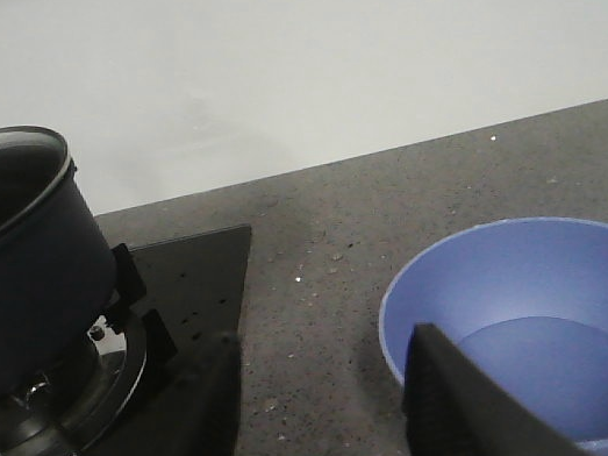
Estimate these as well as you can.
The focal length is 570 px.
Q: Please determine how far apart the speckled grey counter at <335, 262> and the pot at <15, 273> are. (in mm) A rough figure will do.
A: Looks like 237mm.
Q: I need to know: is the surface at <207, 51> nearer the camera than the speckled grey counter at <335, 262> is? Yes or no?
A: no
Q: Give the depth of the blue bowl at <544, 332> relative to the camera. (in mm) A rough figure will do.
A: It's roughly 328mm from the lens.
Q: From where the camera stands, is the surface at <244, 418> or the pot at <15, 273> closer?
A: The pot at <15, 273>, by the look of it.
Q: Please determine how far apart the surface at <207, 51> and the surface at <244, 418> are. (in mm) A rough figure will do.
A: Best guess: 357mm.
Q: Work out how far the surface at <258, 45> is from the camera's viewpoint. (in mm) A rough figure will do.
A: About 557mm from the camera.
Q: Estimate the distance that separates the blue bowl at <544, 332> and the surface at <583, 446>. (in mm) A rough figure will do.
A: About 135mm, straight-line.
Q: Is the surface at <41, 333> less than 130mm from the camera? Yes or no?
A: no
